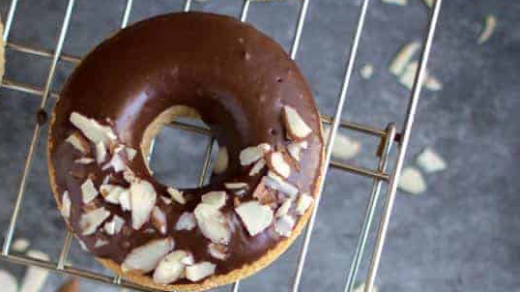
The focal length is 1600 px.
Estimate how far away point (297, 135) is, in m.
0.454
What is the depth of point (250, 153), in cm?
45.4
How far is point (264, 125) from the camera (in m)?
0.455
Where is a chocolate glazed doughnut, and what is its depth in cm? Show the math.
Location: (243, 162)
Edge pixels: (113, 270), (259, 33)
Size in the image = √((259 − 113)² + (270 − 33)²) = 278 px
Real size ≈ 7.9 cm
Distance = focal length × real size ÷ size in the image = 1600 × 7.9 ÷ 278 = 45.5 cm
